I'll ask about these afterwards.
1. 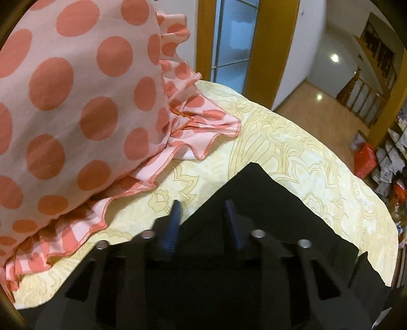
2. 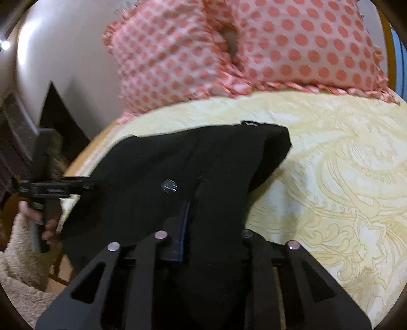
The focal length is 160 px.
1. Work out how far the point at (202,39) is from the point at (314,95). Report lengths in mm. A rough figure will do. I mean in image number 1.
3349mm
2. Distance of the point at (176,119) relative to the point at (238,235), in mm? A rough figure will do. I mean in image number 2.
317mm
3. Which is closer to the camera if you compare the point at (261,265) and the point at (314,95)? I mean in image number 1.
the point at (261,265)
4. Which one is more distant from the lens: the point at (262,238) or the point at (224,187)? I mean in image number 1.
the point at (224,187)
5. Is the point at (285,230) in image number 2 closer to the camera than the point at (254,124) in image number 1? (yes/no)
yes
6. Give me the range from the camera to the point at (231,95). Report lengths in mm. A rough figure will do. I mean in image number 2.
326mm
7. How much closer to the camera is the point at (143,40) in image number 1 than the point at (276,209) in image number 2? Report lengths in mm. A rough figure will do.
54mm
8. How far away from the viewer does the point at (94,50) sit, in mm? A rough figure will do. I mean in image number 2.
489mm
